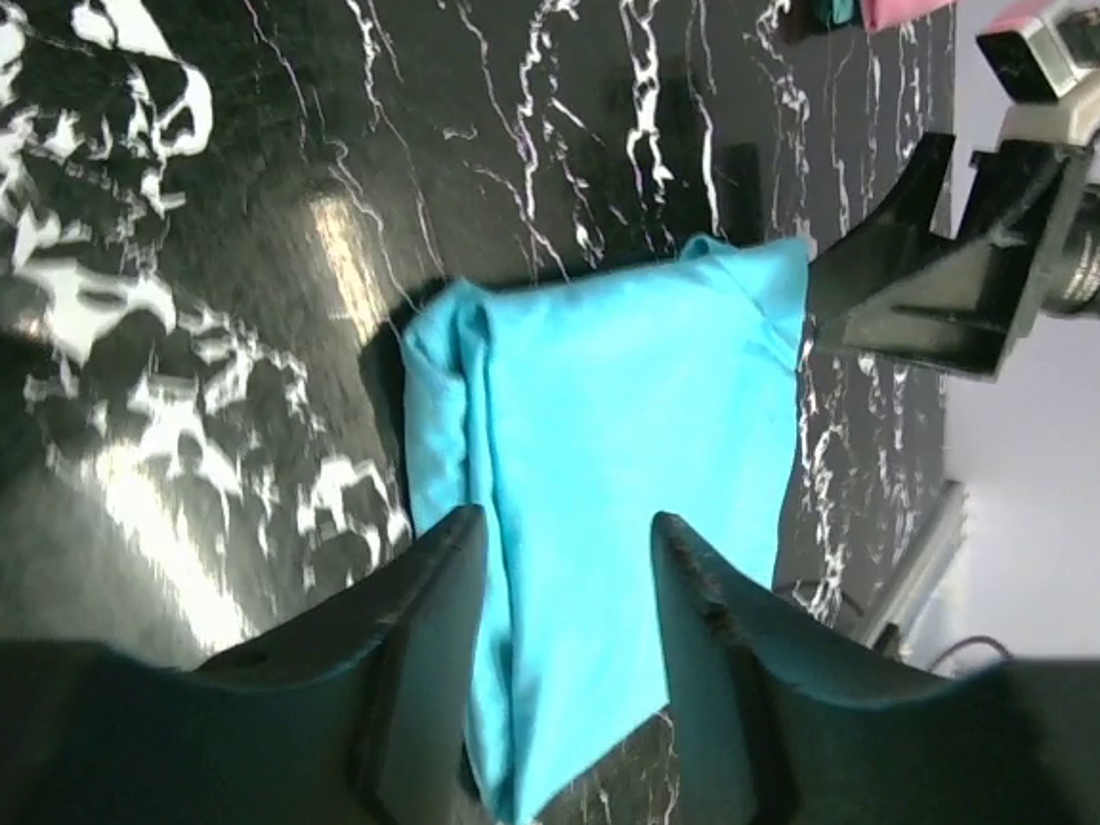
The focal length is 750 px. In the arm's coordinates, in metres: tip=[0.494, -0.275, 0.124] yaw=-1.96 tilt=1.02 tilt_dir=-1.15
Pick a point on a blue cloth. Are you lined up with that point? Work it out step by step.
Blue cloth: at (596, 403)
Where the gripper would land if lowered straight down: (299, 443)
Error right in the picture ≈ 0.104 m
Error up in the picture ≈ 0.003 m
Picture right, in the arm's axes = (cos(yaw), sin(yaw)) = (cos(-1.96), sin(-1.96)) = (-0.379, -0.925)
Picture up, in the arm's axes = (-sin(yaw), cos(yaw)) = (0.925, -0.379)
Move = error right × picture right + error up × picture up = 0.104 × (-0.379, -0.925) + 0.003 × (0.925, -0.379) = (-0.037, -0.097) m
Goal = tip + move = (0.494, -0.275) + (-0.037, -0.097) = (0.457, -0.372) m
Distance to move = √((-0.037)² + (-0.097)²) = 0.104 m
Lined up (within 0.02 m)? 0.104 ≥ 0.02, so no
